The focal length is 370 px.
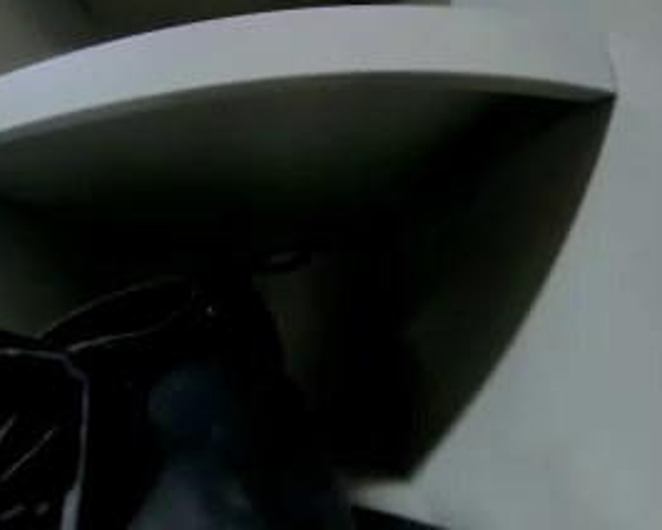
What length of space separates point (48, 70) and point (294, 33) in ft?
0.236

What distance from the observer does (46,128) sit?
8.7cm

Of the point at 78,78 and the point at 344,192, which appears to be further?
the point at 344,192

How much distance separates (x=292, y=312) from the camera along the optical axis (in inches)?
17.00

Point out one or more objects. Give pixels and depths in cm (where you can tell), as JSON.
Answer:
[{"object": "locker", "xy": [548, 322]}, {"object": "shelf", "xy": [222, 85], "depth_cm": 9.3}, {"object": "umbrella", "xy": [125, 471]}]

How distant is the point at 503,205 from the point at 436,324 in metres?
0.102

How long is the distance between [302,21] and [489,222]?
0.130 metres

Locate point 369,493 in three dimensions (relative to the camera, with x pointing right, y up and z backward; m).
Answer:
(0.038, -0.161, -0.254)

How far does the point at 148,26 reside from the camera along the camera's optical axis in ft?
1.158

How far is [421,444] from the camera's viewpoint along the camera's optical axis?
0.852ft

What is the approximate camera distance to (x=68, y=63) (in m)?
0.085

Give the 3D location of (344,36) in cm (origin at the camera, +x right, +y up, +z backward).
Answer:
(0.7, 5.9, -9.7)

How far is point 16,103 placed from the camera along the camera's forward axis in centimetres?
8.2

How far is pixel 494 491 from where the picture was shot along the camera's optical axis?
6.40 inches

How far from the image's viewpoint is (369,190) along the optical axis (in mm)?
252

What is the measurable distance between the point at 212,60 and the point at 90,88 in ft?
0.116

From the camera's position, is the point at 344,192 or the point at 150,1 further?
the point at 150,1

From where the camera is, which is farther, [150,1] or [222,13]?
[222,13]
